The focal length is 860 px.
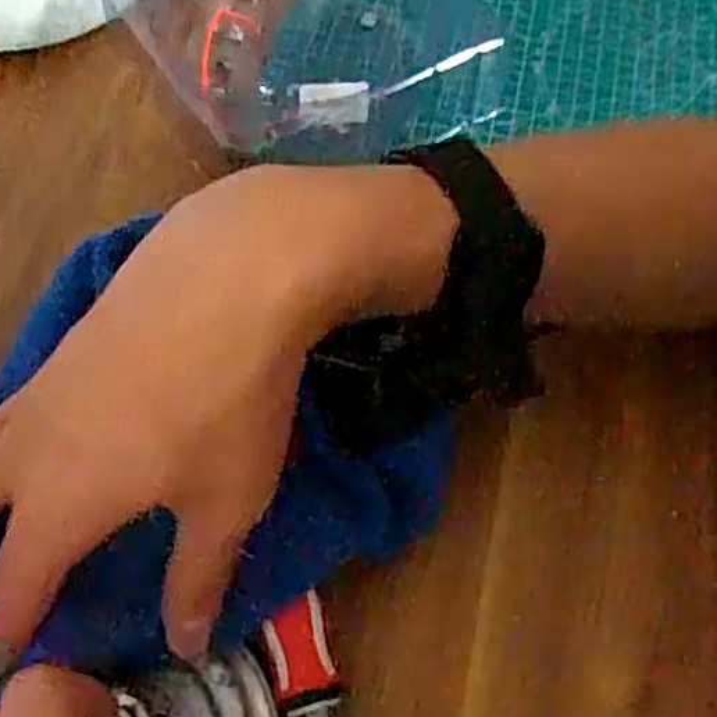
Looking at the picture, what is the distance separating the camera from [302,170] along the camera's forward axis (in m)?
0.248

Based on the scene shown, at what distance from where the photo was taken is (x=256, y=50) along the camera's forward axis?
503 millimetres

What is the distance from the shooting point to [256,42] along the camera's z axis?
50.3cm

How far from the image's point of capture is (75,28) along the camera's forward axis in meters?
0.488

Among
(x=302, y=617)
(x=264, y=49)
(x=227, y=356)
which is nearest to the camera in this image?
(x=227, y=356)

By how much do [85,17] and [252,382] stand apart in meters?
0.355

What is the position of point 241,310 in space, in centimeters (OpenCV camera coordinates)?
(-3.1, -1.2, 22.1)

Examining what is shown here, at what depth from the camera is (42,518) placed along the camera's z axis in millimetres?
240

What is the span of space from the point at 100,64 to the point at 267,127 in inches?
4.63

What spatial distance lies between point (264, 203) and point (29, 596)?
133 millimetres

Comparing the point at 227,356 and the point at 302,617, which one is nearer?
the point at 227,356

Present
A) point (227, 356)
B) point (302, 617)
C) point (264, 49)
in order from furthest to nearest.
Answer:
point (264, 49) → point (302, 617) → point (227, 356)

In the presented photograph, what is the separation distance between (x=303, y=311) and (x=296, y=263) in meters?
0.013

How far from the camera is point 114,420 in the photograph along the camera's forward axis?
228mm

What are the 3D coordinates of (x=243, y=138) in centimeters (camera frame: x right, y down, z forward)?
(-6.2, -11.9, 45.9)

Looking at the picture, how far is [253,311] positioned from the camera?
0.221 metres

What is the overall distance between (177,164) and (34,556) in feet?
0.871

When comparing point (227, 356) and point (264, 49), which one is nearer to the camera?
point (227, 356)

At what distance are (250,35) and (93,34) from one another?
94mm

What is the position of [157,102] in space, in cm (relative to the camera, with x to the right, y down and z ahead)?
(-11.0, -14.0, 45.9)

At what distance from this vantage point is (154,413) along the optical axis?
22.6 centimetres

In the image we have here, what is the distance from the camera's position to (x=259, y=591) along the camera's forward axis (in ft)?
0.981
